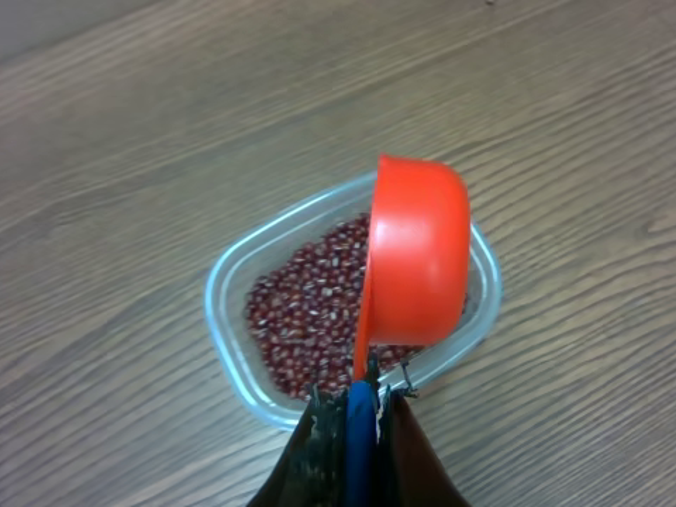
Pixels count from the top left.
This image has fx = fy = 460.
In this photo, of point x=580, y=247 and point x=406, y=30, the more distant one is point x=406, y=30.
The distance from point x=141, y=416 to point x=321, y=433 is 28cm.
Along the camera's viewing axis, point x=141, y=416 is 31cm out.
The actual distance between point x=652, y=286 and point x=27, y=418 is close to 44cm.
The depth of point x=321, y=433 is 7cm.
